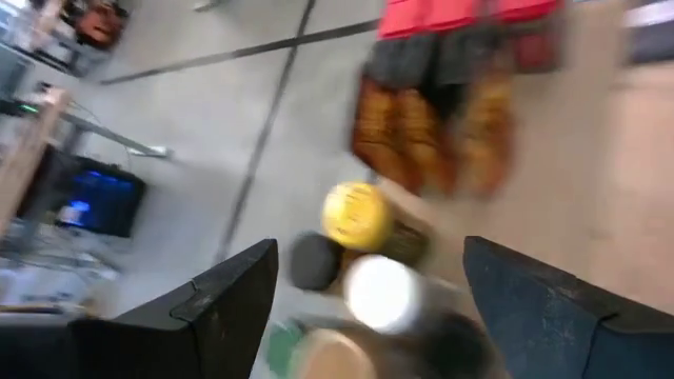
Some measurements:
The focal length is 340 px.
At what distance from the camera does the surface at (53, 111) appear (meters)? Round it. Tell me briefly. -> The camera is 2.0 metres from the surface at (53, 111).
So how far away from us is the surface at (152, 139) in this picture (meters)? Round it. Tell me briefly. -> I'd estimate 3.0 metres.
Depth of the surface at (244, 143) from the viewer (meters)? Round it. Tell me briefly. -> The camera is 2.2 metres from the surface at (244, 143).
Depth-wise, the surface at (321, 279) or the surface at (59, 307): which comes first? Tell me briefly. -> The surface at (321, 279) is closest.
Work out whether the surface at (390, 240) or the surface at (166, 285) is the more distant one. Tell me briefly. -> My answer is the surface at (166, 285).
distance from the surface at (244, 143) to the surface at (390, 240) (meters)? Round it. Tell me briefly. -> The distance is about 2.1 metres.
